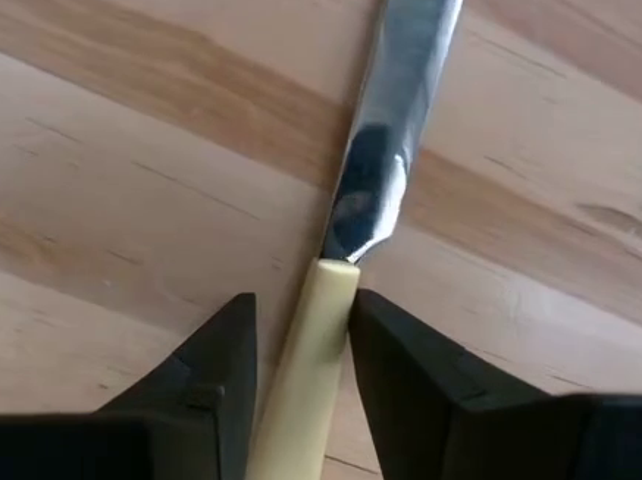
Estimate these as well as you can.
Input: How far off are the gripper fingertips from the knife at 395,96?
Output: 5.0 centimeters.
